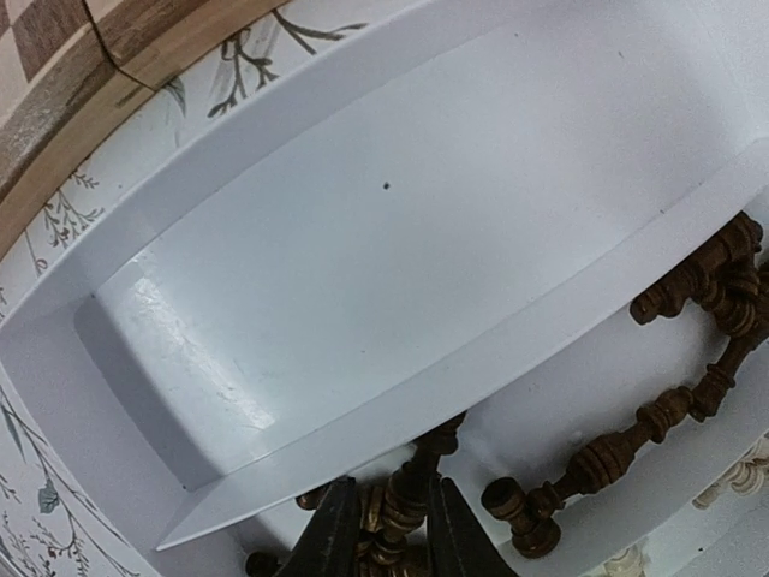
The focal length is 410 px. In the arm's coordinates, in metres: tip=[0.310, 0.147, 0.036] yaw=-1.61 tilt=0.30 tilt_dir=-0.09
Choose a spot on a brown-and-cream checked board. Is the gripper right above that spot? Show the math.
Brown-and-cream checked board: pixel (73, 81)
Spot straight below the gripper: (389, 443)
Gap right in the image ~ -0.085 m
Gap up in the image ~ 0.112 m
Image right, in the arm's axes = (cos(yaw), sin(yaw)) = (cos(-1.61), sin(-1.61)) = (-0.039, -0.999)
Image up, in the arm's axes = (-sin(yaw), cos(yaw)) = (0.999, -0.039)
Move = gap right * image right + gap up * image up = -0.085 * (-0.039, -0.999) + 0.112 * (0.999, -0.039) = (0.115, 0.081) m
Goal = tip + move = (0.310, 0.147) + (0.115, 0.081) = (0.425, 0.228) m
Length of the move = sqrt(0.115**2 + 0.081**2) = 0.141 m
Lined up (within 0.02 m)? 0.141 >= 0.02, so no
